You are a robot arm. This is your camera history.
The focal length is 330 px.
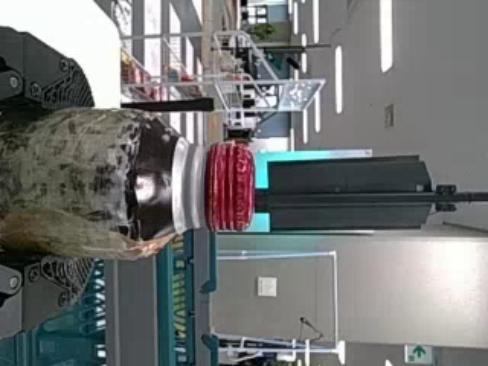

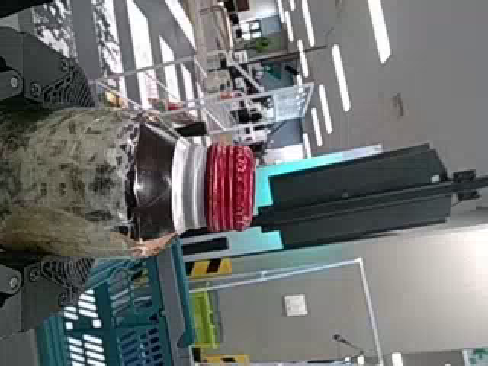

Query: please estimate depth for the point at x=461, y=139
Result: 291 cm
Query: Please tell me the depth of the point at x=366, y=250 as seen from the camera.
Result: 213 cm
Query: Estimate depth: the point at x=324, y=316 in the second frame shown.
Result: 215 cm
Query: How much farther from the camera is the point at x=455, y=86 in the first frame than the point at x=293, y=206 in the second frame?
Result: 156 cm
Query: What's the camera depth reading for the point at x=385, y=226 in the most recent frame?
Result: 150 cm
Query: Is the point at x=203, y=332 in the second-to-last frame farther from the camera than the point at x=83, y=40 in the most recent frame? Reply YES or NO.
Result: NO
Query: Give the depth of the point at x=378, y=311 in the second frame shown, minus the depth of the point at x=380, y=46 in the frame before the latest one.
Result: -244 cm
